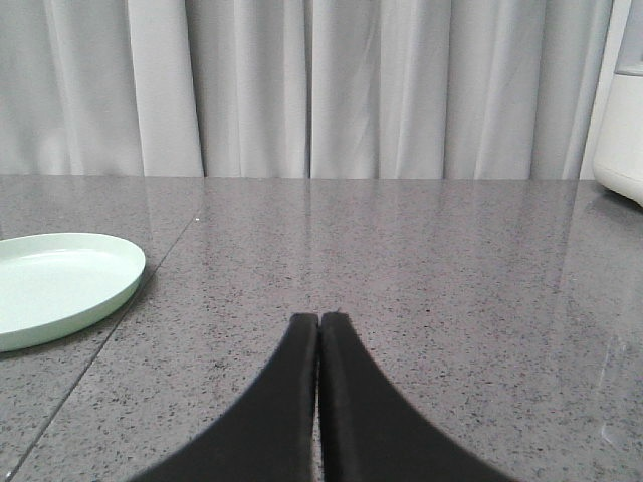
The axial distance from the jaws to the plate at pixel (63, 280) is twenty-eight centimetres.
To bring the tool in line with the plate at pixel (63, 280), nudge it left.
